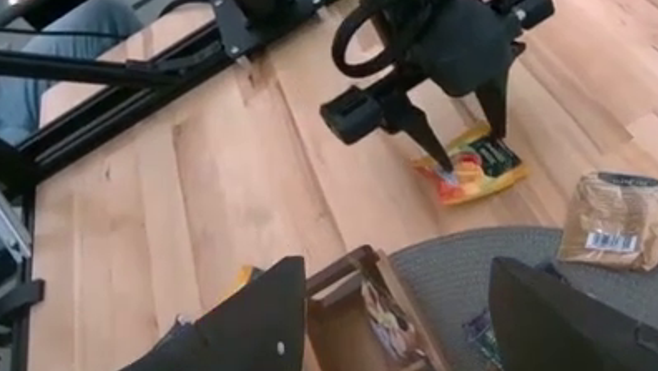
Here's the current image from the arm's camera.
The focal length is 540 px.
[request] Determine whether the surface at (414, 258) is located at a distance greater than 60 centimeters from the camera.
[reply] nope
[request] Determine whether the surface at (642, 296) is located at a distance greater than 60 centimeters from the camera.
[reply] nope
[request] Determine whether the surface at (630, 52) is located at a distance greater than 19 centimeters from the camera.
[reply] yep
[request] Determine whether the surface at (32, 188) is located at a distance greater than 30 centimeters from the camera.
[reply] yep
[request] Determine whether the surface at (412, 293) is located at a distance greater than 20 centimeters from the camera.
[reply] yep
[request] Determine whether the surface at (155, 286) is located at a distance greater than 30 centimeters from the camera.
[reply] yep
